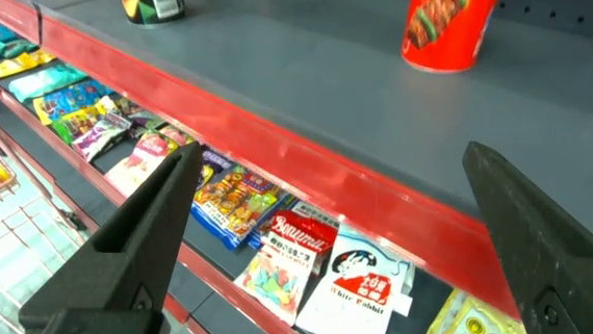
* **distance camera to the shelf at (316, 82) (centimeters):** 28
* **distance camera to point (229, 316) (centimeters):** 97
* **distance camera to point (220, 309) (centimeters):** 99
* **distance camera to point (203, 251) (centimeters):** 66
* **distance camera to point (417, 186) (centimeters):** 20
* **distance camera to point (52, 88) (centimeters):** 108
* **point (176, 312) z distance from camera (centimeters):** 98
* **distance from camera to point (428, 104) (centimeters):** 26
